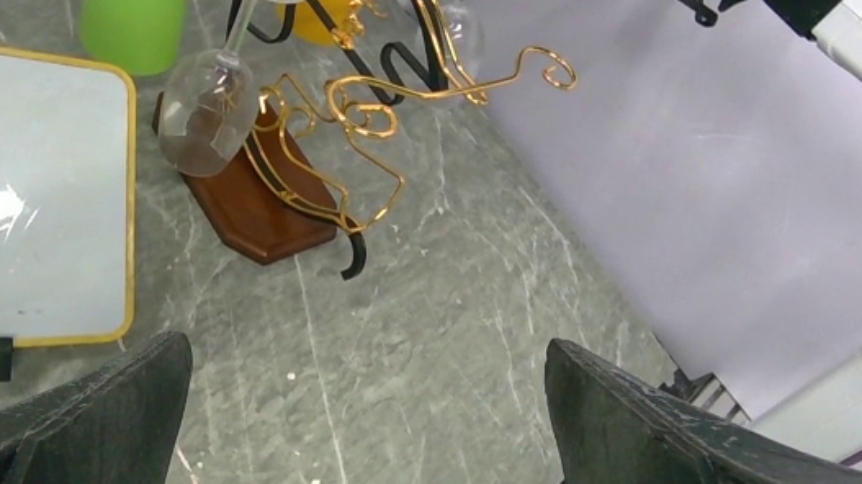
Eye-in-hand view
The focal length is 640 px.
Along the approach direction, how far must the gripper still advance to reach the stem located at x=244, y=17, in m? Reply in plain English. Estimated 0.319 meters.
Based on this wrist cam shot, is the stem located at x=244, y=17 left of where the TCP is now? Return a boolean. true
